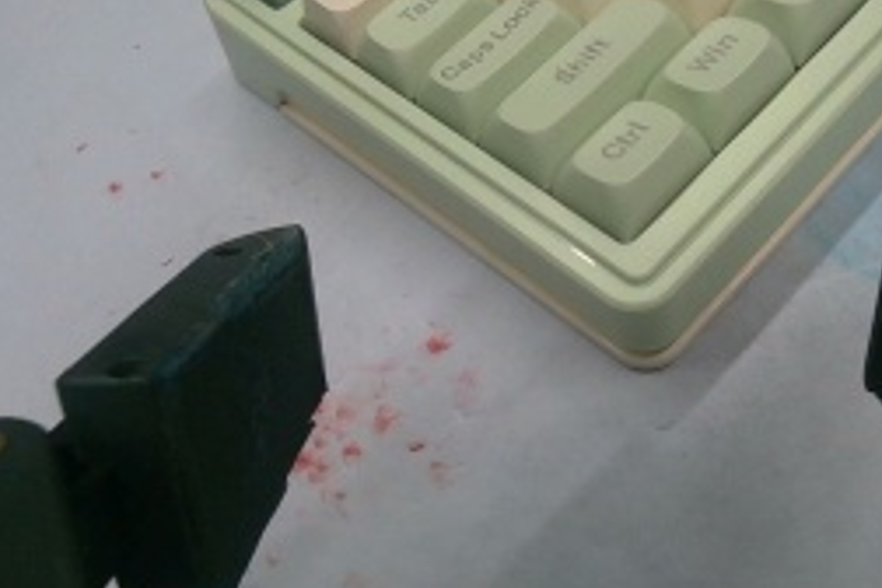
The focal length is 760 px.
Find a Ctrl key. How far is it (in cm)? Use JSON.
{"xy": [631, 169], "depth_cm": 12.3}
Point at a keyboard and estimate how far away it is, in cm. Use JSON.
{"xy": [610, 75], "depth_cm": 13.3}
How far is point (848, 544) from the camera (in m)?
0.115
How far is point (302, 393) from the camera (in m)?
0.097
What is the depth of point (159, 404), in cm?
6.8
